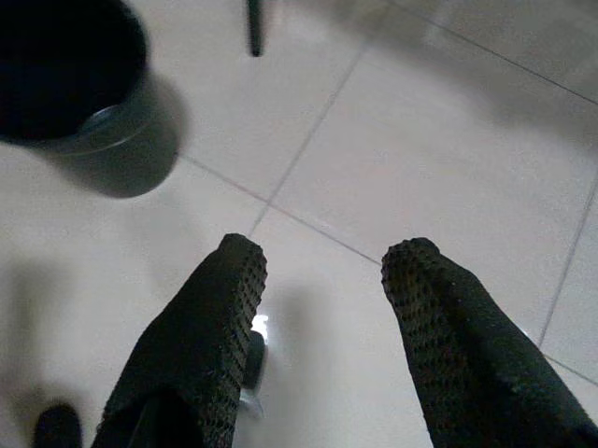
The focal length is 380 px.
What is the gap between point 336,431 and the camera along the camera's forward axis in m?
0.594

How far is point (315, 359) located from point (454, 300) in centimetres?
59.2

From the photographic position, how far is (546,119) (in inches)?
32.01

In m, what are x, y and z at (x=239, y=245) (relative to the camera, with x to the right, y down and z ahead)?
(-0.013, 0.006, 0.087)

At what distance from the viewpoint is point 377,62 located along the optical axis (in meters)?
0.807

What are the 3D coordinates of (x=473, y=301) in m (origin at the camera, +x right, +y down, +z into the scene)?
(0.032, 0.015, 0.068)

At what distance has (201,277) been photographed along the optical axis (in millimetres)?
74

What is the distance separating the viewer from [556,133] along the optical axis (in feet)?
2.644

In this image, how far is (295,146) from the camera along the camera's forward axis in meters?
0.728

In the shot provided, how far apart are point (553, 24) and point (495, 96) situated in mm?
245

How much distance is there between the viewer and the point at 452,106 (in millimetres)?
801

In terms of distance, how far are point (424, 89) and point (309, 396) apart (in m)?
0.649

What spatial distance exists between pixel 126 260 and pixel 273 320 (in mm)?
271

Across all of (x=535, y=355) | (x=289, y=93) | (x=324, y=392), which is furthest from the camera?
(x=289, y=93)

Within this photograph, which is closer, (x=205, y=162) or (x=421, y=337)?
(x=421, y=337)

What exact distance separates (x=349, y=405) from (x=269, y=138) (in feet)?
1.611

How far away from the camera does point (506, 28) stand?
857mm

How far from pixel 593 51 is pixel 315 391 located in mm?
953

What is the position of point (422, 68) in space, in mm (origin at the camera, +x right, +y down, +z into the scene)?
(273, -328, 817)

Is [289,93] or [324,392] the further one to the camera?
[289,93]

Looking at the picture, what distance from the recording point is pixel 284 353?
621 millimetres

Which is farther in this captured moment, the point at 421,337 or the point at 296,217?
the point at 296,217

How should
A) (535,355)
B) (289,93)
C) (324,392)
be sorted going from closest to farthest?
(535,355) < (324,392) < (289,93)
